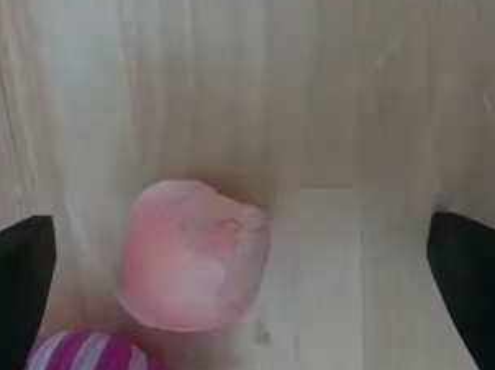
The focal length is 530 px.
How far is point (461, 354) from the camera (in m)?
0.113
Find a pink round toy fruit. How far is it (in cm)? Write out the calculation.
Pixel: (197, 244)
Endpoints: (180, 331), (209, 187)
Size in pixels = √((209 − 180)² + (331 − 187)²) = 147 px
Physical size ≈ 2.9 cm
Distance from the camera = focal length × physical size ÷ size in pixels = 530 × 2.9 ÷ 147 = 10.5 cm
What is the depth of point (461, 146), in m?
0.099
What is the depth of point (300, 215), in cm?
11.2
